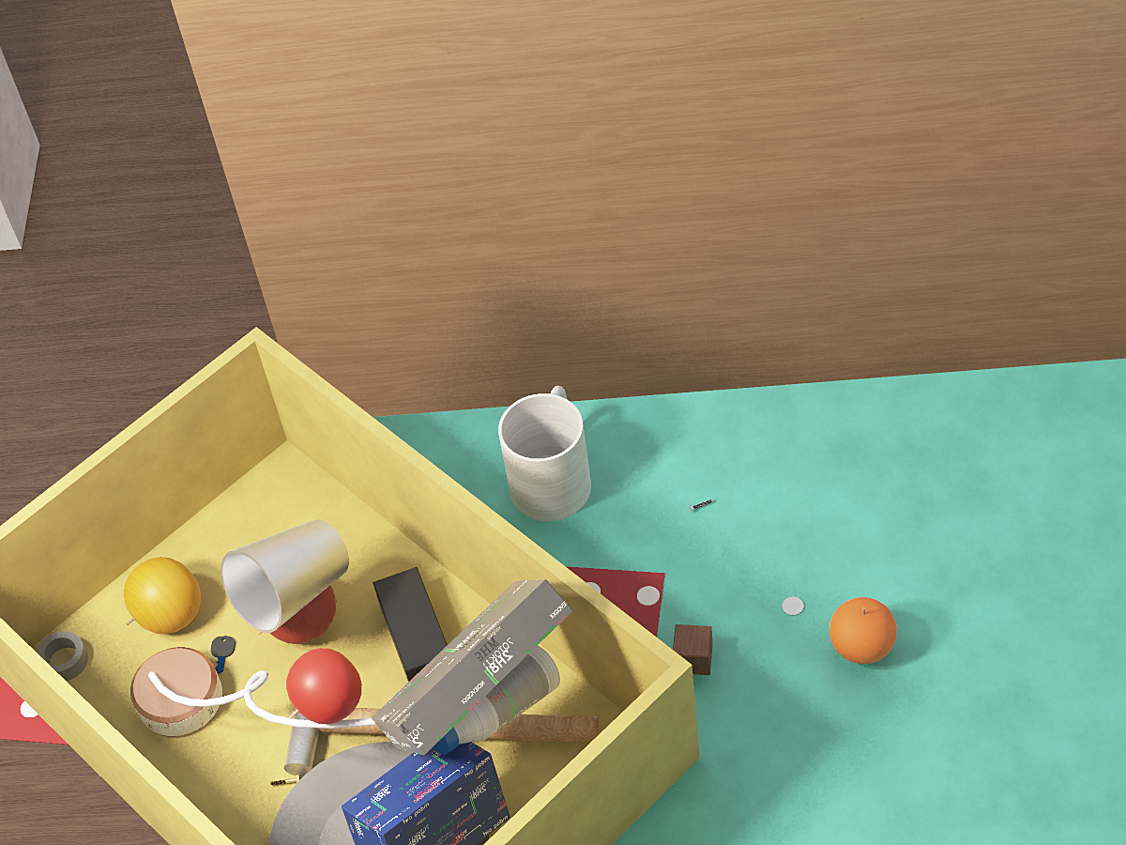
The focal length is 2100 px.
Q: Check whether the distance from the camera to the key near [222, 650] exceeds 5 feet. Yes or no?
A: yes
Q: Where along the depth axis is the point at [431, 751], counting from the camera? Report lengths in feet. Roughly is fine.
A: 6 feet
Q: please estimate depth for the can near [182, 681]
Report lengths in feet. Roughly is fine.
A: 7 feet
Q: closest to cam between the point at [1088, 87] and the point at [132, 747]?
A: the point at [132, 747]
Q: whats closer to the camera the point at [584, 624] or the point at [978, 22]
A: the point at [584, 624]
